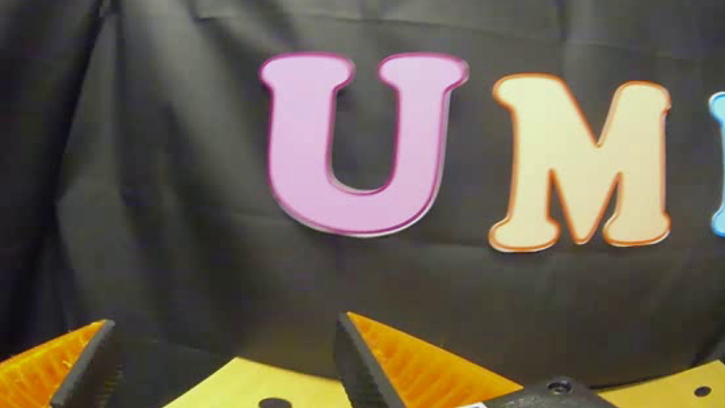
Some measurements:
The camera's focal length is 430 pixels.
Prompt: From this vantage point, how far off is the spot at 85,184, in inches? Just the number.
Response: 26.0

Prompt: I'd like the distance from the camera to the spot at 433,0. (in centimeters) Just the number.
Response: 59.9

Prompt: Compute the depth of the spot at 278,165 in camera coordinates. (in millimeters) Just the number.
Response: 639

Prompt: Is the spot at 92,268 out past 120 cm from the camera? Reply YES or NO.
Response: NO

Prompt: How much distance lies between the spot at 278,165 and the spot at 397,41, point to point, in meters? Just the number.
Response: 0.292

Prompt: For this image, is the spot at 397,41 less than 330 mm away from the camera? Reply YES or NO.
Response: NO

